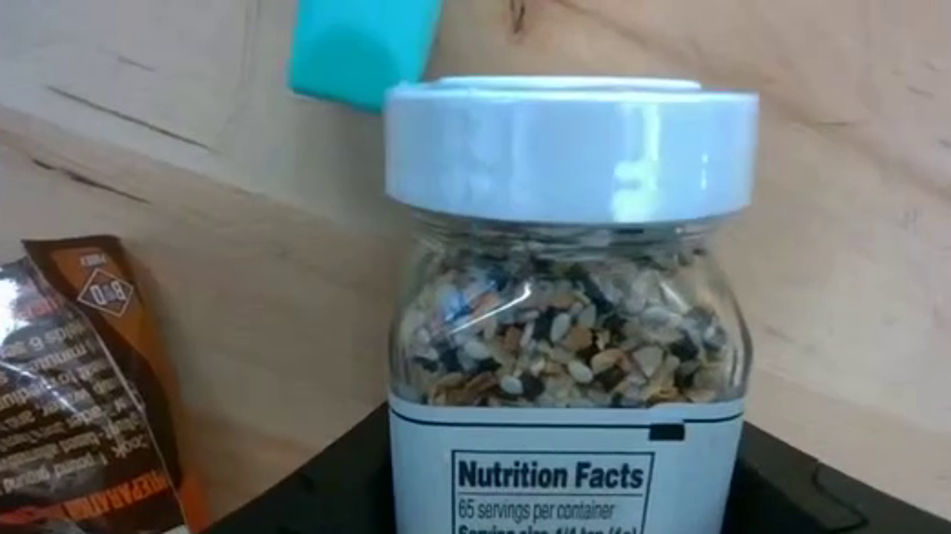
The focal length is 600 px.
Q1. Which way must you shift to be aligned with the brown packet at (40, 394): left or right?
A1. left

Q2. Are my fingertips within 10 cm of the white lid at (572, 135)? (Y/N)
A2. Y

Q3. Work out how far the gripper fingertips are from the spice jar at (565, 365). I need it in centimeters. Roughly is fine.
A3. 5

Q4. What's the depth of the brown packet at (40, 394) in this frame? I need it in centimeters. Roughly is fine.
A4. 8

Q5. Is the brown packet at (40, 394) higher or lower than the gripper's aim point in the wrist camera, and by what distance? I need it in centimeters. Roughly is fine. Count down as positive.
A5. -2

